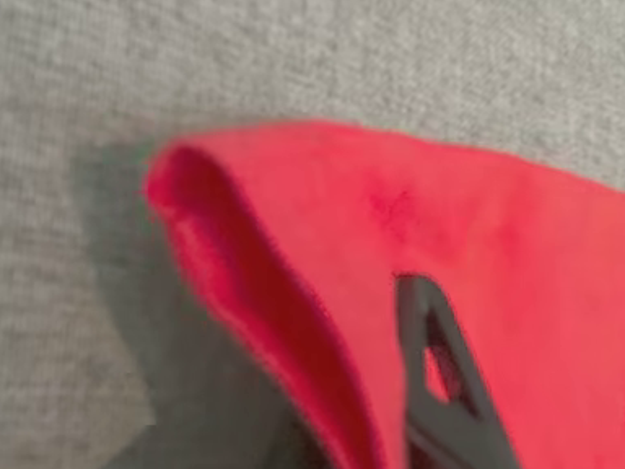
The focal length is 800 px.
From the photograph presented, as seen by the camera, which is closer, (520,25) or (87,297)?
(87,297)

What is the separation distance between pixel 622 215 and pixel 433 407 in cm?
7.5

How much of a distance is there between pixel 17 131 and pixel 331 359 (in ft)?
0.12

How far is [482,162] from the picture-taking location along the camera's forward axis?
0.11 metres

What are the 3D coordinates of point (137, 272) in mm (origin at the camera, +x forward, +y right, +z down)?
(79, -17, 4)

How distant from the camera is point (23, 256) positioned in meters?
0.07

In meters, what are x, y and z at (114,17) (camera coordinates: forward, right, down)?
(0.077, -0.018, -0.020)

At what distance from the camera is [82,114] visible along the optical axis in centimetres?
7.5

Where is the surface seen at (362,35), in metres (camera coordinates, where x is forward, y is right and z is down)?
(0.099, 0.006, -0.024)

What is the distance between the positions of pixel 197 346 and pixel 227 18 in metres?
0.03

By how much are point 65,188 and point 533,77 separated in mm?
79

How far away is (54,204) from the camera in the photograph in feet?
0.24

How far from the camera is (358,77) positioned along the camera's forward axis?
0.322ft

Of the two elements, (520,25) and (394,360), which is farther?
(520,25)

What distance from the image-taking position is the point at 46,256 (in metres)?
0.07

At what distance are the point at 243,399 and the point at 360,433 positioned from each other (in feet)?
0.06

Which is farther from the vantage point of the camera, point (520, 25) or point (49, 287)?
point (520, 25)

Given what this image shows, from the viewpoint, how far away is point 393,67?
0.10 metres

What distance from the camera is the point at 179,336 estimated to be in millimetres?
82

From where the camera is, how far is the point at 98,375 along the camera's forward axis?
76 mm
